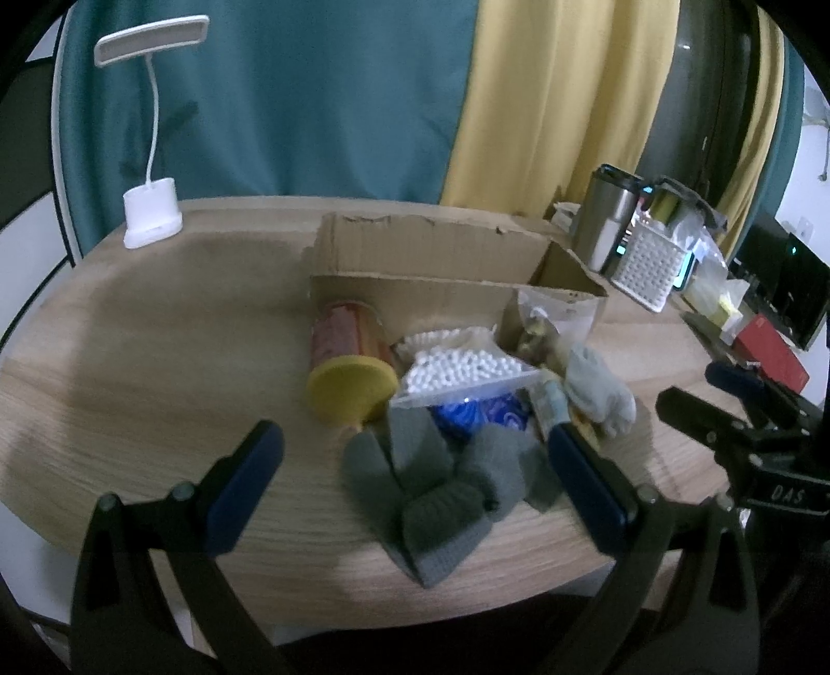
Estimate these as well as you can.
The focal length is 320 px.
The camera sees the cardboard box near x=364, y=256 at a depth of 32 cm.
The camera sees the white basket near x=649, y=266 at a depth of 37 cm.
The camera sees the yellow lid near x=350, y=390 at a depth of 18 cm.
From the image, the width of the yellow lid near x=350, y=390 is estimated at 5 cm.
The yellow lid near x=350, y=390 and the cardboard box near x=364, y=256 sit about 18 cm from each other.
